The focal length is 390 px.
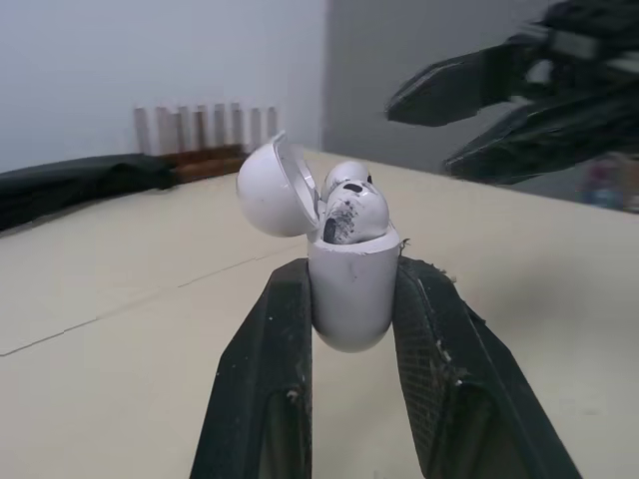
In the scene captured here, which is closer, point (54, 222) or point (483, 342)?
point (483, 342)

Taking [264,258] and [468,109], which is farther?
[264,258]

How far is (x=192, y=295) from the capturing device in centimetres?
30.3

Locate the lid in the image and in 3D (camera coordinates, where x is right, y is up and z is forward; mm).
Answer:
(273,190), at (-9, 10, 78)

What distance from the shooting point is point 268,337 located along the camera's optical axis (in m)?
0.07

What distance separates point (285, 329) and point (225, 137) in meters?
0.69

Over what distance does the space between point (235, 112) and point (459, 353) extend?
0.74 metres

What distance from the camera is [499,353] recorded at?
0.207ft

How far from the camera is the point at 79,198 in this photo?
1.576ft

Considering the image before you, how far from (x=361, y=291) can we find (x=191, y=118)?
66.8 centimetres

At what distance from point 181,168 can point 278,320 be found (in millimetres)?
577

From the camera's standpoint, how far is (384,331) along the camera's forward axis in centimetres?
8.8

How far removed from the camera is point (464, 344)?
63 millimetres

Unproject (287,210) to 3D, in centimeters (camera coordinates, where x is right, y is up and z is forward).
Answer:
(-0.7, 0.6, 7.8)

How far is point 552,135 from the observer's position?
129 mm

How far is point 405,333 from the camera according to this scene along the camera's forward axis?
0.08 meters

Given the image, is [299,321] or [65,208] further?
[65,208]

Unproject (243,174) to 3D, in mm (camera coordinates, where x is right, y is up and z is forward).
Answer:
(-16, 13, 81)
